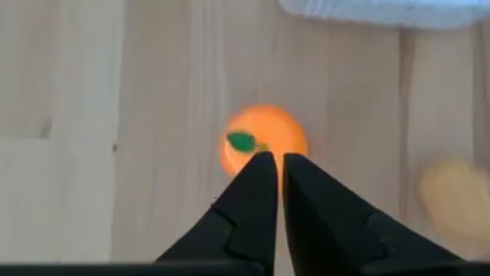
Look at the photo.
Prompt: If I want a cropped picture showing the tan-brown oval produce without the orange at 263,129, should I cut from the right or left side?
Response: left

Prompt: To increase the gap between the tan-brown oval produce and the orange at 263,129 by moving only the tan-brown oval produce, do I sweep it right or left in the image?
Response: right

Prompt: Going from the bottom of the image toward the top, which do you get to later: the orange at 263,129 or the tan-brown oval produce?
Response: the orange

